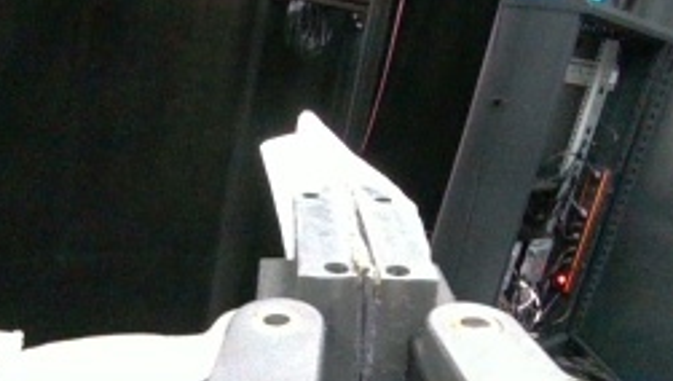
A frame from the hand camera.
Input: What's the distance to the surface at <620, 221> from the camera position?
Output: Roughly 195.2 cm
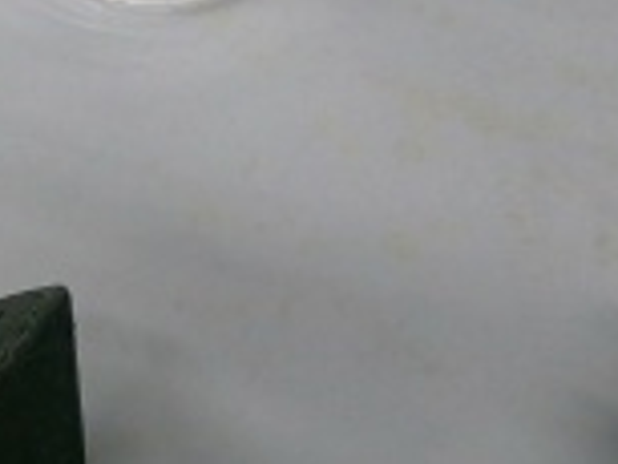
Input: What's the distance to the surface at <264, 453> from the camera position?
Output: Roughly 10.5 cm
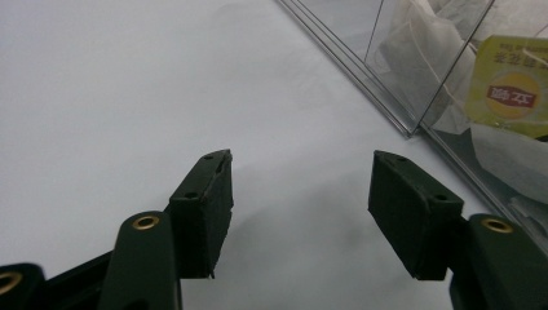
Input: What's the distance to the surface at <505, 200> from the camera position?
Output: Roughly 11.7 cm
